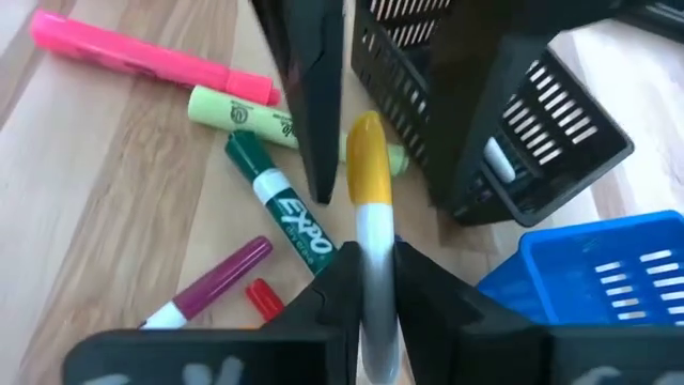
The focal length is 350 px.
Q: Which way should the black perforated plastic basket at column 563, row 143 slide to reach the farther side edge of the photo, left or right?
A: left
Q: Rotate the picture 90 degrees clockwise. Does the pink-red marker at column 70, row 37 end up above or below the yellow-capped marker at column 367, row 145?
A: above
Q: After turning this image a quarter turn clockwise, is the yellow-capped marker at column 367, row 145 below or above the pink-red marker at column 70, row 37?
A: below
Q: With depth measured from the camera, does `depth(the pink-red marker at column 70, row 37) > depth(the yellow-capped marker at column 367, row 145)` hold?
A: yes
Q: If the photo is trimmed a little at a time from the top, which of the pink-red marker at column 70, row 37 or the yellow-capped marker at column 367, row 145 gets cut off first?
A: the pink-red marker
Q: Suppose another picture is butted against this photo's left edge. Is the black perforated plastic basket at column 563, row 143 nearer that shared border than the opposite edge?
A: no
